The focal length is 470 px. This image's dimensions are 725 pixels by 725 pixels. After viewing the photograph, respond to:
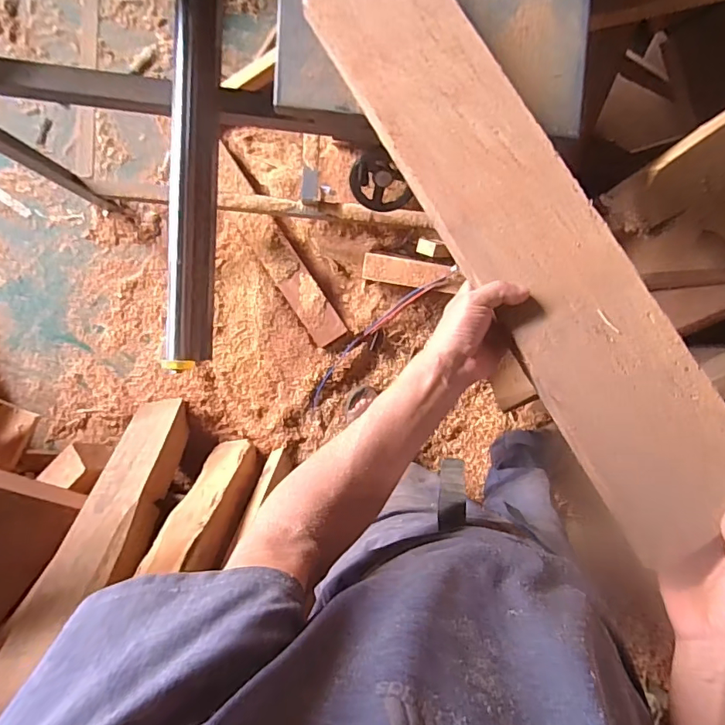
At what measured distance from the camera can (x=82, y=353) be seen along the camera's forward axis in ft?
4.414

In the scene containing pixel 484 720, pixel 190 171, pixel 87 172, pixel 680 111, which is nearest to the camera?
pixel 484 720

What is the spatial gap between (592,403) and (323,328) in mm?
927

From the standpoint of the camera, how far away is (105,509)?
100.4 cm

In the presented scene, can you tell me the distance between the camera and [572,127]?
615mm

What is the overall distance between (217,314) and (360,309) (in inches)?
15.22

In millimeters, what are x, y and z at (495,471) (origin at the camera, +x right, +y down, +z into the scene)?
(308, 249, 1030)

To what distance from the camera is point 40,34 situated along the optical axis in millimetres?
1344

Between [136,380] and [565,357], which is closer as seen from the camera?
[565,357]

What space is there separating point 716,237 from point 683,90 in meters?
0.425

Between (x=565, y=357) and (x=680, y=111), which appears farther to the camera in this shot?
(x=680, y=111)

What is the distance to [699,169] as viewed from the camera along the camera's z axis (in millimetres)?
656

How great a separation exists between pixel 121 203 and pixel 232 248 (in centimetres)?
29.7

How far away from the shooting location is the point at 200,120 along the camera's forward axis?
696 mm

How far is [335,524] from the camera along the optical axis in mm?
399

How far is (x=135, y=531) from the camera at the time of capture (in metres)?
0.968

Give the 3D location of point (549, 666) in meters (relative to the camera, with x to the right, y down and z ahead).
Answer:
(0.122, 0.197, 0.283)

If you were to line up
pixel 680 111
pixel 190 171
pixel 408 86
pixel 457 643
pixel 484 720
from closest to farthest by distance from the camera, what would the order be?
pixel 484 720 → pixel 457 643 → pixel 408 86 → pixel 190 171 → pixel 680 111

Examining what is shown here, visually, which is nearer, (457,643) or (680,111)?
(457,643)

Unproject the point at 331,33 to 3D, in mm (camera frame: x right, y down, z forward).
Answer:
(-31, -384, 579)

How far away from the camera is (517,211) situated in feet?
1.650

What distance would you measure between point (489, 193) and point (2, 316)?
1.343 meters

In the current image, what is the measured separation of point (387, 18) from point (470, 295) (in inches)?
14.38
